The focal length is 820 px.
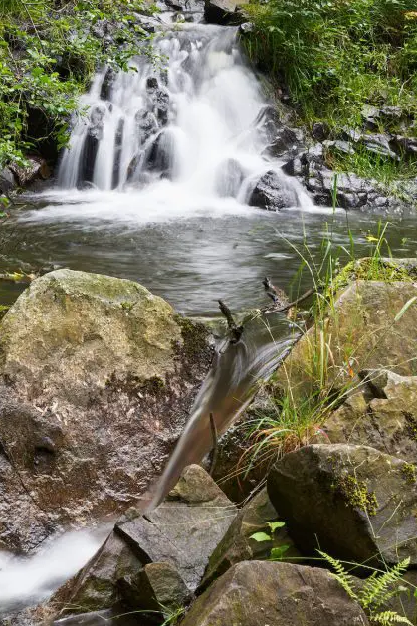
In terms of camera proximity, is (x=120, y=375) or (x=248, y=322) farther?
(x=248, y=322)

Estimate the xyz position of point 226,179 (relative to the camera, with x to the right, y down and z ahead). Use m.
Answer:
(0.24, -1.76, 10.71)

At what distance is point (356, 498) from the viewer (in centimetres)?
257

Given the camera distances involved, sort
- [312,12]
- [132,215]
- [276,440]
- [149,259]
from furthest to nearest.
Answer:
[312,12] → [132,215] → [149,259] → [276,440]

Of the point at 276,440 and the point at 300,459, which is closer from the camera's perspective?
the point at 300,459

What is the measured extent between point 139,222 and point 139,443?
5116mm

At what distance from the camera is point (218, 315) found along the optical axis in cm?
563

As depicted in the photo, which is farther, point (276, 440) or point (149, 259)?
point (149, 259)

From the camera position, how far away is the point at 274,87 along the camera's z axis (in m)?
12.2

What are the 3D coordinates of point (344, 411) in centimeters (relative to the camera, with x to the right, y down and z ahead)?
(51, 36, 314)

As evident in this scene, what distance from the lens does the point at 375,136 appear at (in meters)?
11.3

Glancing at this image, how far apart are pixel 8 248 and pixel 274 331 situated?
3.36 meters

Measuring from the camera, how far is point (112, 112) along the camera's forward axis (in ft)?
36.4

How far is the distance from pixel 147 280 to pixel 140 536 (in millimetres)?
3574

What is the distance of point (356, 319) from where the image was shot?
3.87 m

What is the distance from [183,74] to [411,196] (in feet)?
12.4

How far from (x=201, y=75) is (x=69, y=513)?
9219mm

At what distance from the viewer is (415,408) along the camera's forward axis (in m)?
3.03

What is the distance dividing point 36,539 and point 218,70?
956 cm

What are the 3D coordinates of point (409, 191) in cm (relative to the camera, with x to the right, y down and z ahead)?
(260, -158, 1069)

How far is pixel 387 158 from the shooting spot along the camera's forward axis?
11143 mm

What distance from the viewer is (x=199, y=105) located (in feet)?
38.2

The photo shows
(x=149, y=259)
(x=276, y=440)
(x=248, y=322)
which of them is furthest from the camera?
(x=149, y=259)
